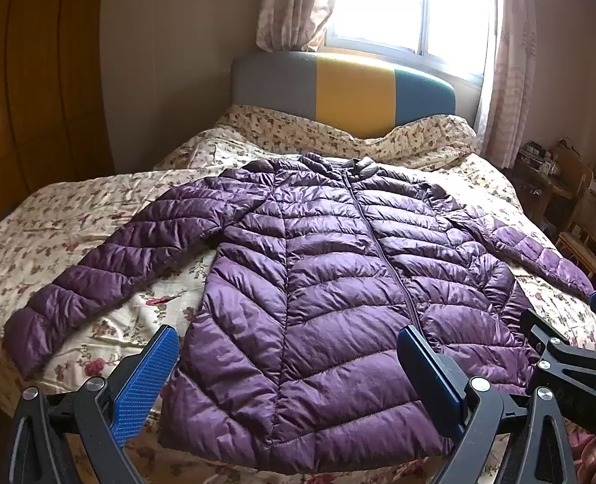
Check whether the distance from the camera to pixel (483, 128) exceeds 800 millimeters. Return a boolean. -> True
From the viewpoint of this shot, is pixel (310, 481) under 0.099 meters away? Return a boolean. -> False
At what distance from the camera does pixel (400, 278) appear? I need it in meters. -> About 0.334 meters
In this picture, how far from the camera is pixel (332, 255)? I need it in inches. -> About 13.4 inches
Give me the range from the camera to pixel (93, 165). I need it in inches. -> About 50.8 inches
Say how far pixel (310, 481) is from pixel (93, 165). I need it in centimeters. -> About 187.1 centimeters
